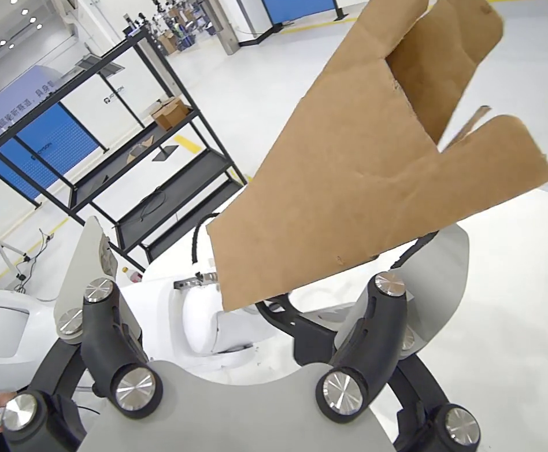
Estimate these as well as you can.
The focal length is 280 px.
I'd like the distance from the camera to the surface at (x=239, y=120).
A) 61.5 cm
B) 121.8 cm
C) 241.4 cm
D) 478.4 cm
C
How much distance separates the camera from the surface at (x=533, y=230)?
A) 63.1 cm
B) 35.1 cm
B
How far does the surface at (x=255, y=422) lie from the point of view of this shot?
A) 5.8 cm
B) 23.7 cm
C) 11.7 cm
A
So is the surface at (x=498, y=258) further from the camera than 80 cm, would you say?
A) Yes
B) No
B
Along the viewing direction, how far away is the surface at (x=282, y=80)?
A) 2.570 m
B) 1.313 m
A
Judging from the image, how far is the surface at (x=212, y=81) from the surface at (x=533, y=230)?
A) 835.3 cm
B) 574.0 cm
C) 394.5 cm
C
